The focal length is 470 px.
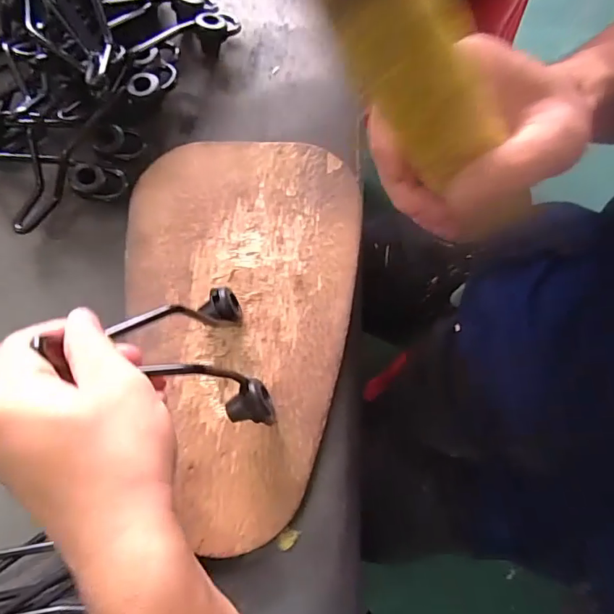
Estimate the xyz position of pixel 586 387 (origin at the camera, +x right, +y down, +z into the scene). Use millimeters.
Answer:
(194, 56, 327)

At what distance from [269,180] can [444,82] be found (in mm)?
289

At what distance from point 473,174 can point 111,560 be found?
0.21 m

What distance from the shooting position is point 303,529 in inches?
14.65

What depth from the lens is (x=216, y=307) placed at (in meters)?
0.38

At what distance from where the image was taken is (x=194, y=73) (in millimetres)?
479

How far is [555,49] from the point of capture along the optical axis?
1339 millimetres

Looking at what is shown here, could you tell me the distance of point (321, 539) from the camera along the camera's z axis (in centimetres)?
36.8

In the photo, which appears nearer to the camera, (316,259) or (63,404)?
(63,404)

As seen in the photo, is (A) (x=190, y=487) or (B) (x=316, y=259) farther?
(B) (x=316, y=259)

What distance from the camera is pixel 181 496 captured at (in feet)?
1.24

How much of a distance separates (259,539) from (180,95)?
0.42 metres

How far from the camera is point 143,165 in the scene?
17.65 inches

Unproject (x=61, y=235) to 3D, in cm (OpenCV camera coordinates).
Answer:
(-23.1, -6.7, 44.3)

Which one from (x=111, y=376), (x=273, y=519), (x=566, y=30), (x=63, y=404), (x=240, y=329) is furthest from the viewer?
(x=566, y=30)

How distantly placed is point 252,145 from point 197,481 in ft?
1.00

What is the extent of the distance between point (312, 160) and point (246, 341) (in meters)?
0.18

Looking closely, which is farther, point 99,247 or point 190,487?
point 99,247

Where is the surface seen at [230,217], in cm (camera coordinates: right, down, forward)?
(-7.0, -8.2, 43.2)

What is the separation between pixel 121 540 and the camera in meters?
0.18

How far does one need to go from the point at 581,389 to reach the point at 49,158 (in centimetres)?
48.2

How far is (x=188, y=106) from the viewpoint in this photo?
1.546ft

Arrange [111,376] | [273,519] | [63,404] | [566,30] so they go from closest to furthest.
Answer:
[63,404] < [111,376] < [273,519] < [566,30]
